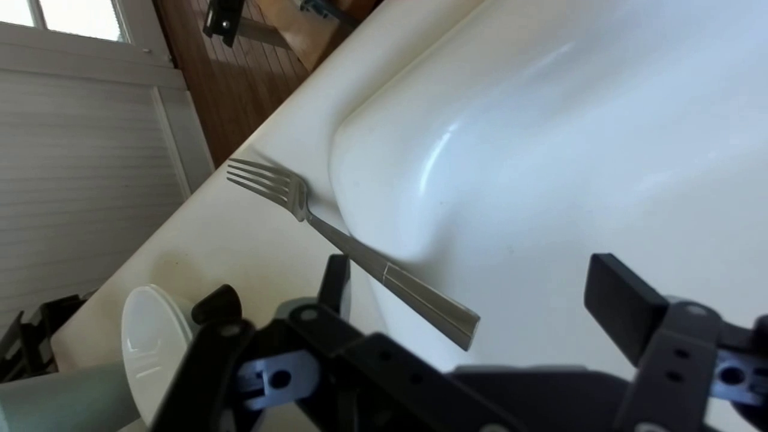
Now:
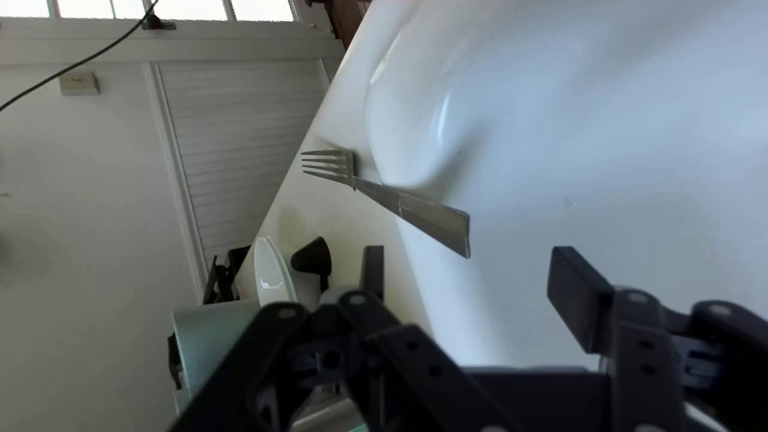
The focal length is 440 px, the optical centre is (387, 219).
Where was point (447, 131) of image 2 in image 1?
[434, 181]
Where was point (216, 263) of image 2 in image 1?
[21, 320]
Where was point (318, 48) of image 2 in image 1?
[154, 75]
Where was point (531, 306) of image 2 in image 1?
[498, 346]
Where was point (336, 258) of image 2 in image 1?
[251, 308]
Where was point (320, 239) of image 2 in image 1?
[227, 287]
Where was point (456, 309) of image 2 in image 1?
[437, 354]
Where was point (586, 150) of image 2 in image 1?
[531, 205]
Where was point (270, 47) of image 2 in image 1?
[95, 66]
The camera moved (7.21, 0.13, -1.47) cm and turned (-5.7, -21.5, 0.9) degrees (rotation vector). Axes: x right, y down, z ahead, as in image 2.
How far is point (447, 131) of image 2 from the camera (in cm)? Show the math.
In image 1: (434, 181)
Lens distortion: small
Without the rotation = (434, 181) rotated by (5.7, 21.5, -0.9) degrees = (618, 126)
Shift in x = 618 - 447 = 171 px
Pixels from centre = 618 - 387 = 231 px
Depth = (focal length · move right - pixels from centre · move ahead) / shift = (440 · 7.21 - 231 · (-1.47)) / 171 = (3172.4 - (-339.57)) / 171 = 3511.97 / 171 = 20.5 cm
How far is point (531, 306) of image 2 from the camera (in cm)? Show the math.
In image 1: (498, 346)
Lens distortion: small
Without the rotation = (498, 346) rotated by (5.7, 21.5, -0.9) degrees = (699, 315)
Shift in x = 699 - 531 = 168 px
Pixels from centre = 699 - 387 = 312 px
Depth = (focal length · move right - pixels from centre · move ahead) / shift = (440 · 7.21 - 312 · (-1.47)) / 168 = (3172.4 - (-458.64)) / 168 = 3631.04 / 168 = 21.6 cm
